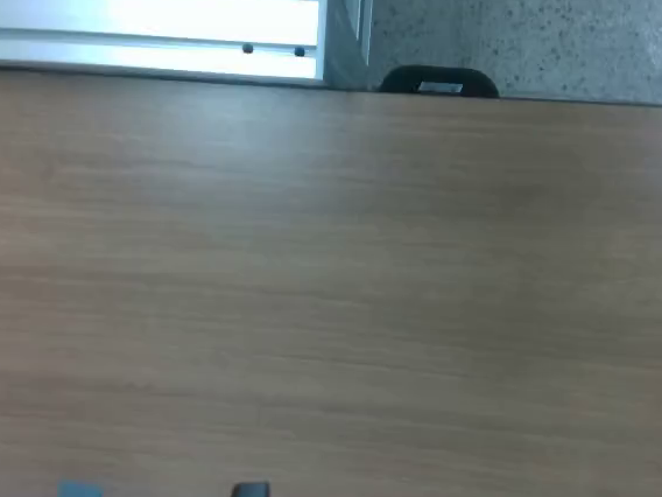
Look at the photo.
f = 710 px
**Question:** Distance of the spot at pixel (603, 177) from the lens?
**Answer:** 45.8 centimeters

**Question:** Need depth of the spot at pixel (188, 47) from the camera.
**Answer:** 42.6 centimeters

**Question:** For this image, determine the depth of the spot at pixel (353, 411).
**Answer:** 49.7 centimeters

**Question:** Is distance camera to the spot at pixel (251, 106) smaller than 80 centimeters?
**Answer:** yep

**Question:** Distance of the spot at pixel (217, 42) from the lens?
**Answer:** 42.3 centimeters

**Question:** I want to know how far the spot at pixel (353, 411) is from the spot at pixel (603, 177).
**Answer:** 22.7 centimeters

